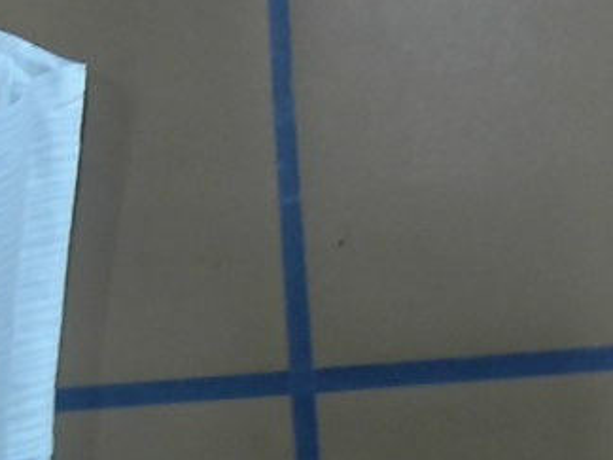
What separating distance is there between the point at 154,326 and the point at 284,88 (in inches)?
4.76

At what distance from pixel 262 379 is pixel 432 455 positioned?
75 millimetres

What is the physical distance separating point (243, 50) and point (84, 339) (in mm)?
148

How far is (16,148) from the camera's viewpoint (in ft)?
1.30

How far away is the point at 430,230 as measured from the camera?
0.37 meters

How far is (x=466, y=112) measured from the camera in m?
0.38

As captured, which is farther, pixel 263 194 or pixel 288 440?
pixel 263 194

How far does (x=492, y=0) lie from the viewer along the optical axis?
1.292 feet

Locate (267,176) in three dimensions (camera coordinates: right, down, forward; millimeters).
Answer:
(-17, -24, 386)

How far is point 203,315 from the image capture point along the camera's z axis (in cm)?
37.6

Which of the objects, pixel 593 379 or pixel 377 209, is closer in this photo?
pixel 593 379

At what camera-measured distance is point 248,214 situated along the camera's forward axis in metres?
0.38

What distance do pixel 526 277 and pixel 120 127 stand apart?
0.19 meters

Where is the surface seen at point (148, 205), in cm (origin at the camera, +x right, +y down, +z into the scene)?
(-7.1, -1.1, 39.0)

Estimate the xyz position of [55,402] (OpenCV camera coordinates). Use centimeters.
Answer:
(-10.7, 7.3, 37.6)

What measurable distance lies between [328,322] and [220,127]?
0.10m

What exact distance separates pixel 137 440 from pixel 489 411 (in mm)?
144

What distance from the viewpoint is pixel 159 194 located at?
1.281 feet

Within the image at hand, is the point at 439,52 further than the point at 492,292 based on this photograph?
Yes

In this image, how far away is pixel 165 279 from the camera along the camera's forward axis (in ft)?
1.25

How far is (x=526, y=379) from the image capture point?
0.35 metres
